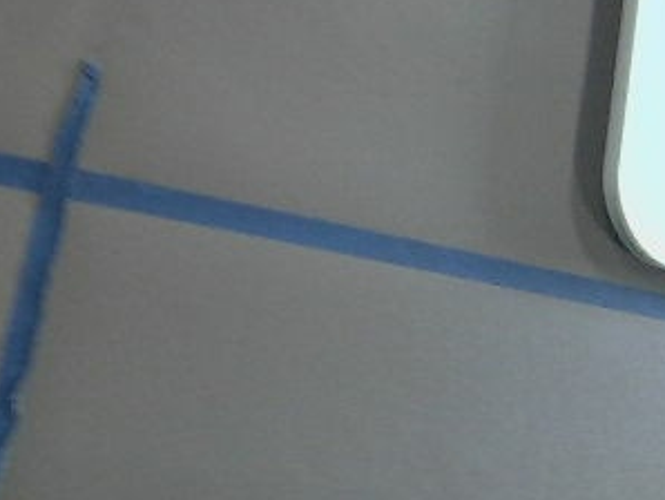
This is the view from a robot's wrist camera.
**what is distance of the spot at column 273, row 52 to the camera
Report lengths in meters. Reply in plain English.**
0.344 metres.

**Is the spot at column 5, row 90 further away from the camera than the spot at column 378, row 215?**
no

**Is the spot at column 509, row 280 less than 0.8 metres away from where the picture was taken?**
yes

**depth from camera for the spot at column 135, row 356
Report lengths in meters. Reply in plain English.**
It's 0.323 metres away.

**how far apart the spot at column 135, row 356 and the spot at column 311, row 472
Report lengths in meters. Reply in plain English.**
Around 0.073 metres.

